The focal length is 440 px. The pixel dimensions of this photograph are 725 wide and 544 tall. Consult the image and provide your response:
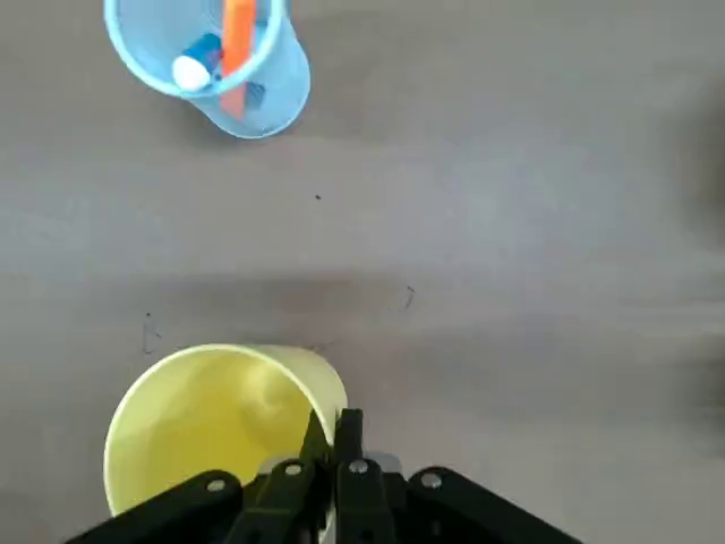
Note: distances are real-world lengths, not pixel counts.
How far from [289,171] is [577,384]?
25.0cm

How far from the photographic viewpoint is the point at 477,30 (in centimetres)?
29.3

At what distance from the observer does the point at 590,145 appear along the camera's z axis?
292 mm

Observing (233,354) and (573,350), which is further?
(573,350)

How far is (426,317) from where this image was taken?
1.014 feet

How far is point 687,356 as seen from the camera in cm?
29.6

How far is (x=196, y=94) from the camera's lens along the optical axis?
0.211 metres

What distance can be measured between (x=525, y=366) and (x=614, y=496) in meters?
0.112

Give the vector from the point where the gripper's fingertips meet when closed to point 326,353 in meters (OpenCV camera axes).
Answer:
(-0.018, 0.002, 0.161)

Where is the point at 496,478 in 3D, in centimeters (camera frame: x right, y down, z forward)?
(9.5, 14.6, 31.2)

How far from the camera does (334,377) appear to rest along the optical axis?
19.6 centimetres

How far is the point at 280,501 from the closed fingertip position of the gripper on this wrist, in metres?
0.061

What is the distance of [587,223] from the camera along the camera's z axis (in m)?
0.296

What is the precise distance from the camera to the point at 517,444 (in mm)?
309

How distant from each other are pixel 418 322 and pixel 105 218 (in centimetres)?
24.2

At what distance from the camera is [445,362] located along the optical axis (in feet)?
1.016

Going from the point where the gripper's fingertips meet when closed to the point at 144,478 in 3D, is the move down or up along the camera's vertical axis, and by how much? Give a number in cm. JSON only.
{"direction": "down", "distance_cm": 2.0}

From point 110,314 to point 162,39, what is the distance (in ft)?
0.651

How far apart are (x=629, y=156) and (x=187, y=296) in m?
0.323

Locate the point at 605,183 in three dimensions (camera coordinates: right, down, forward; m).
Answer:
(0.163, -0.061, 0.293)

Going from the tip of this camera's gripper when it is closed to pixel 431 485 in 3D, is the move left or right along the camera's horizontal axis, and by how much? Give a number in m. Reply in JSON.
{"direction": "right", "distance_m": 0.024}

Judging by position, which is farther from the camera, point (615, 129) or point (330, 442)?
point (615, 129)

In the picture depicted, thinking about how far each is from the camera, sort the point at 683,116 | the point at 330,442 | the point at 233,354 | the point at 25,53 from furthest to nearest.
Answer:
1. the point at 25,53
2. the point at 683,116
3. the point at 233,354
4. the point at 330,442

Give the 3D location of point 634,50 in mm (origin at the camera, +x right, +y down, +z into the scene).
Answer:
(178, -147, 286)

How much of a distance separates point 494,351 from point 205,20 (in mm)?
286

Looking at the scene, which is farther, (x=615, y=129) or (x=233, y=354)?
(x=615, y=129)

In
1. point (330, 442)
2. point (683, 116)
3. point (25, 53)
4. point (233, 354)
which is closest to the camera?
point (330, 442)
